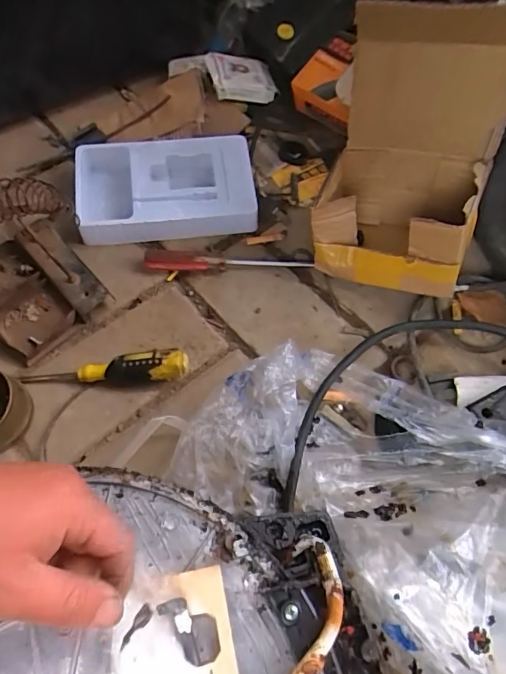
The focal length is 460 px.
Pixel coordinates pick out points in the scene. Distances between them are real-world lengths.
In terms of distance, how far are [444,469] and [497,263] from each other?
21.9cm

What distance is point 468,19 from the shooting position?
344mm

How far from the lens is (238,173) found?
0.488 metres

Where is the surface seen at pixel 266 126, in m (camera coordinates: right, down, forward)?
(0.016, -0.248, 0.562)

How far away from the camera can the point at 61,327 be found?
0.419 metres

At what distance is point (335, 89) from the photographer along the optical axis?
0.491 metres

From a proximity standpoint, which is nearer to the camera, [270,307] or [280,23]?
[270,307]

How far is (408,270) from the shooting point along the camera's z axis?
1.353 feet

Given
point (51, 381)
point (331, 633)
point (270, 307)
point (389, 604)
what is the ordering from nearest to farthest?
point (331, 633) → point (389, 604) → point (51, 381) → point (270, 307)

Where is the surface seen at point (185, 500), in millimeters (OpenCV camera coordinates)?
(-45, 109, 302)

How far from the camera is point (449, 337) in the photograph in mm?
434

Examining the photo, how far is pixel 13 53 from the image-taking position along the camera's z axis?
1.516 ft

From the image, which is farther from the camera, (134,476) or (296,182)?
(296,182)

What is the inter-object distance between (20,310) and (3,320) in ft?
0.055

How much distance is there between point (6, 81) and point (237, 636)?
0.545 meters

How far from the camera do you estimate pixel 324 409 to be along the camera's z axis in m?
0.393

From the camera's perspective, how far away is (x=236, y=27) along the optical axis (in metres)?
0.610

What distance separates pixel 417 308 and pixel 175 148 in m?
0.296

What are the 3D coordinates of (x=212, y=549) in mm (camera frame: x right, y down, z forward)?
(-26, 138, 293)

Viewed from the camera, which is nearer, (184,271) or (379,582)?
(379,582)

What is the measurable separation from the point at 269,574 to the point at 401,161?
0.377m

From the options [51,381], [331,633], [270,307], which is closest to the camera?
[331,633]

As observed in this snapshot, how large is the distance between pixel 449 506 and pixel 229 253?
0.304m
